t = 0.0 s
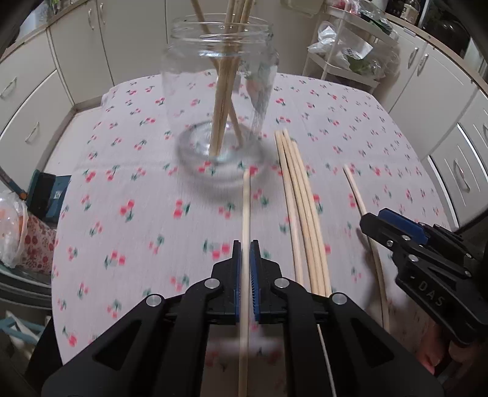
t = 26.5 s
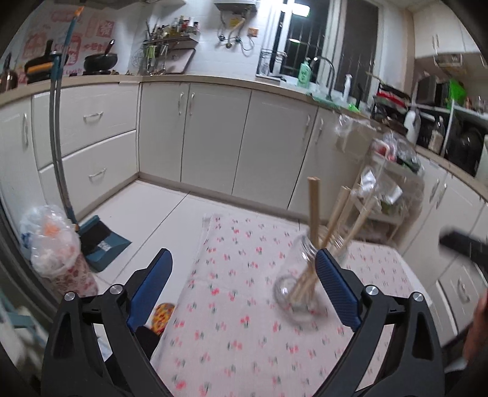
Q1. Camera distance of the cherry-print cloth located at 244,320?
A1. I'd estimate 22.5cm.

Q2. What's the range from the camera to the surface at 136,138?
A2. It's 113.4cm away.

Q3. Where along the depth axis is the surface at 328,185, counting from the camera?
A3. Close to 105.7cm.

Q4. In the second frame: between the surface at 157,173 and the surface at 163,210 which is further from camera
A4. The surface at 157,173 is more distant.

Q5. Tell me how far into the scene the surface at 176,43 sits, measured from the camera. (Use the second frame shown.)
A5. Depth: 110.3cm.

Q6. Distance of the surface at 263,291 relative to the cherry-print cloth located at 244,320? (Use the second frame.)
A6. 6.5cm or so.

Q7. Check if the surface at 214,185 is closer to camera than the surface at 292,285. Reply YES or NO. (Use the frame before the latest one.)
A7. NO

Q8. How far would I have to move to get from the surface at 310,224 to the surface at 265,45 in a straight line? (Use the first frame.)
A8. Straight line: 13.6cm.

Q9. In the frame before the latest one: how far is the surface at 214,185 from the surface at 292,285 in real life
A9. 10.4cm

